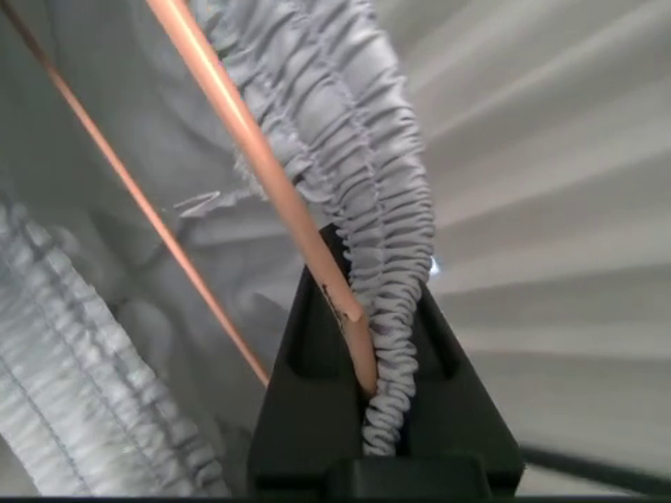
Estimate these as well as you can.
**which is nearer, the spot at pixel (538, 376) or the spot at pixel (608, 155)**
It looks like the spot at pixel (608, 155) is nearer.

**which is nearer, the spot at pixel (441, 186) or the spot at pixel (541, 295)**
It looks like the spot at pixel (541, 295) is nearer.

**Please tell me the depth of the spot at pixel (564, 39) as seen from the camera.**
Looks like 992 millimetres.

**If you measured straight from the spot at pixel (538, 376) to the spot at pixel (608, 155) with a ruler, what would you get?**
It comes to 548 millimetres.

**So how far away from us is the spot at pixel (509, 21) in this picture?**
Approximately 1086 millimetres.

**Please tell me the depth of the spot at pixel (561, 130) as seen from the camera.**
It's about 1029 millimetres away.

